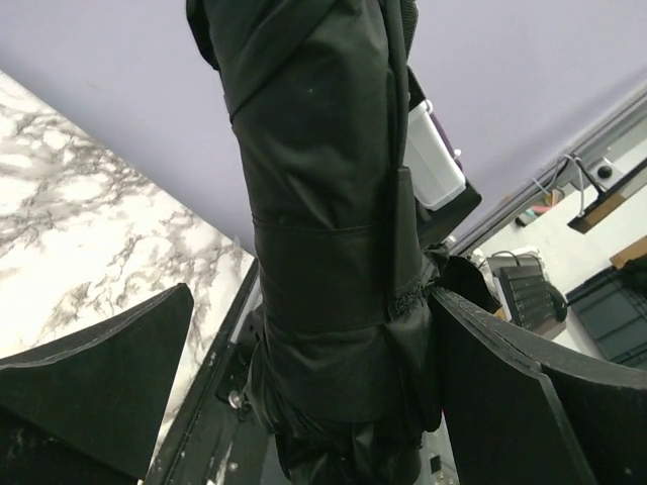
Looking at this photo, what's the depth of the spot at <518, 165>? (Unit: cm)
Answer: about 76.1 cm
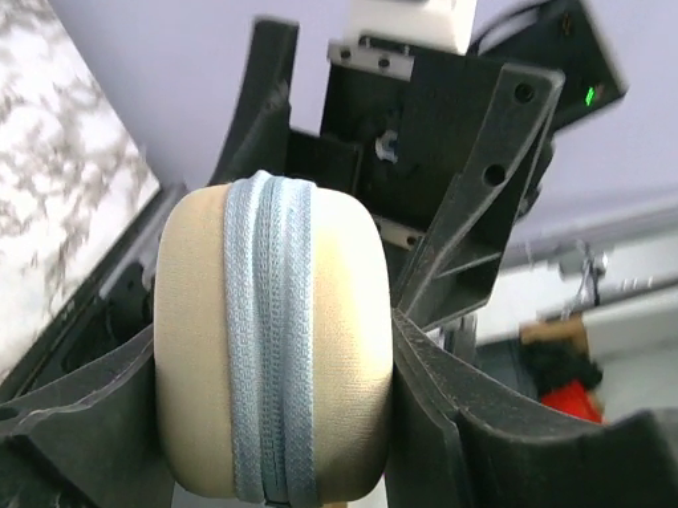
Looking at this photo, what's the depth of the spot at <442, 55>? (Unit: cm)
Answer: about 21.9 cm
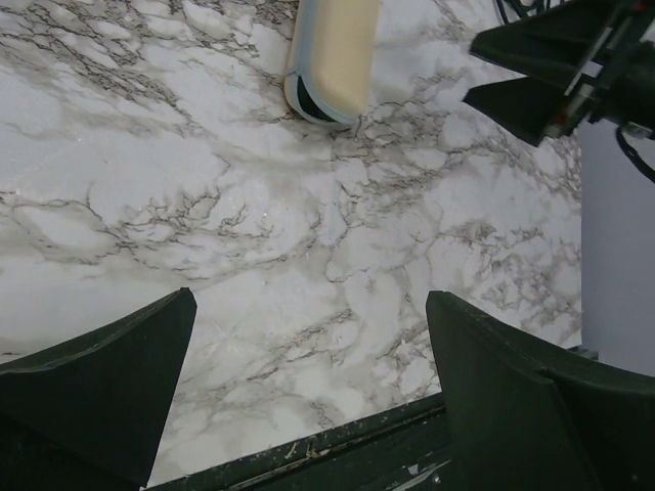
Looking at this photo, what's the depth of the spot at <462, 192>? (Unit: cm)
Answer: about 52.8 cm
